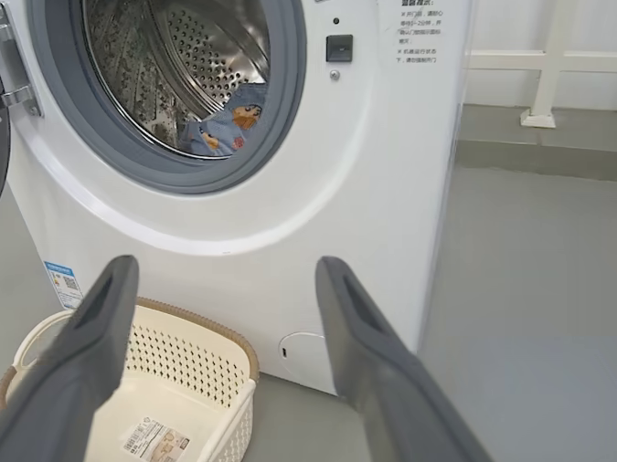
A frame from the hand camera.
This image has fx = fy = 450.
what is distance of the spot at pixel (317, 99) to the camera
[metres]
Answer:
0.380
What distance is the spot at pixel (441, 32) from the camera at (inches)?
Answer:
12.2
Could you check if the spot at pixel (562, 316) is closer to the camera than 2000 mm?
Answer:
yes
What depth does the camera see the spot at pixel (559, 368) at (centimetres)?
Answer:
63.5
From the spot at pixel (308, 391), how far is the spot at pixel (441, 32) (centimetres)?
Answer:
45.2
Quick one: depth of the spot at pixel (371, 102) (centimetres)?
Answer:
35.9
